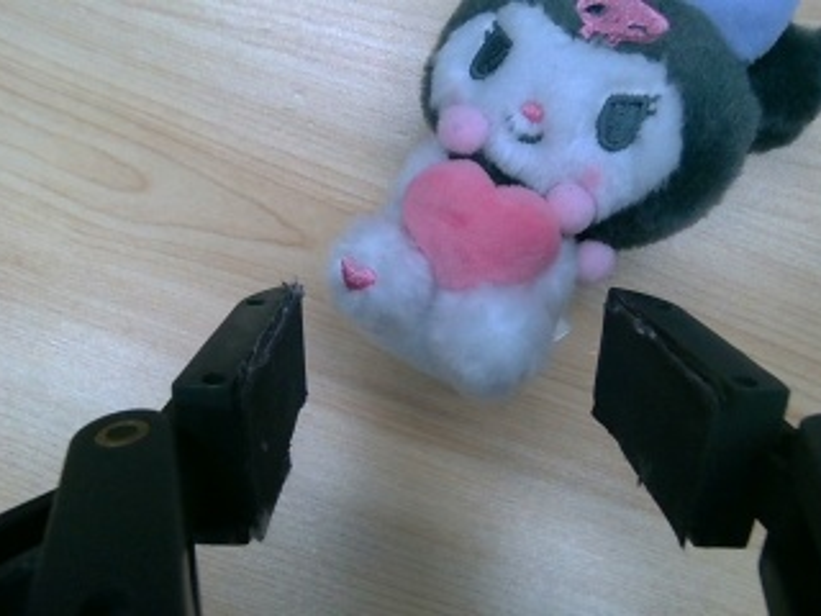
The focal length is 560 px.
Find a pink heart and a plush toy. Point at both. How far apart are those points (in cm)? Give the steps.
Pink heart: pixel (481, 224), depth ≈ 10.7 cm
Plush toy: pixel (606, 101), depth ≈ 11.0 cm
Gap in the image plane ≈ 3.6 cm
Depth gap = 11.0 - 10.7 = 0.3 cm
Total distance = √(gap in the image plane² + depth gap²) = √(3.6² + 0.3²) = 3.6 cm
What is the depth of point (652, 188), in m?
0.114
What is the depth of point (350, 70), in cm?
15.6
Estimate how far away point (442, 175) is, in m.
0.112
